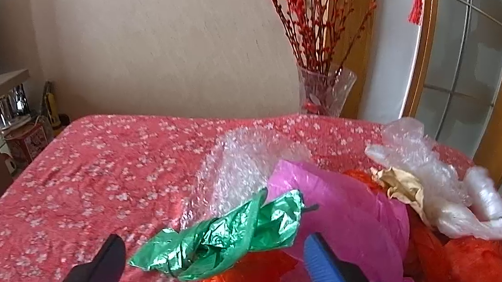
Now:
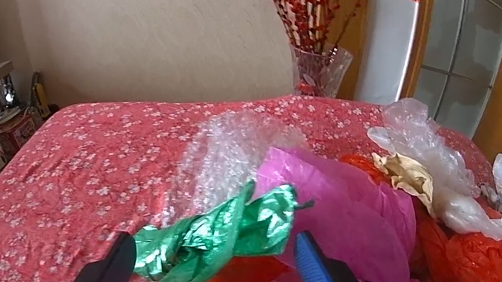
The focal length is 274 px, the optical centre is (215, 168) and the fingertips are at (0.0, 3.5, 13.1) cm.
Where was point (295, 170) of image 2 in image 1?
[302, 180]
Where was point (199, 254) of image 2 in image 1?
[217, 251]
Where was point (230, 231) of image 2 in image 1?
[247, 229]
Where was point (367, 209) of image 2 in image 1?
[365, 215]
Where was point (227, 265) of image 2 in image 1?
[242, 260]
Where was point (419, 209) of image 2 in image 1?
[412, 216]
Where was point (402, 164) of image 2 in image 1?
[397, 177]
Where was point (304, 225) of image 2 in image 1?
[310, 226]
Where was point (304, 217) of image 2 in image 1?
[310, 219]
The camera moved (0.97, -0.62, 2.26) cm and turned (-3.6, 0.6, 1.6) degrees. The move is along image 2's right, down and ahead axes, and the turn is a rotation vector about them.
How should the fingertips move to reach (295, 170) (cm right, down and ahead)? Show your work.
Same point in image 1: (302, 180)
Lens distortion: too large to triangulate
Estimated depth ≈ 16.7 cm
Right of the camera = (x − centre x) × depth / focal length = (295 − 215) × 16.7 / 274 = 4.9 cm
Down from the camera = (y − centre y) × depth / focal length = (170 − 168) × 16.7 / 274 = 0.1 cm
Offset = (right, down, depth) − fingertips = (4.9, 0.1, 16.7) − (0.0, 3.5, 13.1) = (4.9, -3.4, 3.6) cm
Is that point where the fingertips would close? no
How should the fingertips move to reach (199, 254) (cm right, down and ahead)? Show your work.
Same point in image 1: (217, 251)
Lens distortion: small
Corrected for the turn = (217, 251) rotated by (3.6, -0.6, -1.6) degrees = (216, 232)
Disparity in y = 232 − 254 = -22 px
Pixels from centre = 232 − 168 = 64 px
Depth = (focal length × move down − pixels from centre × move ahead) / disparity = (274 × (-0.62) − 64 × 2.26) / (-22) = (-169.88 − 144.64) / (-22) = -314.52 / (-22) = 14.3 cm
Right of the camera ≈ -0.9 cm
Down from the camera ≈ 4.7 cm
Offset = (right, down, depth) − fingertips = (-0.9, 4.7, 14.3) − (0.0, 3.5, 13.1) = (-0.9, 1.2, 1.2) cm
Is that point where the fingertips would close? maybe
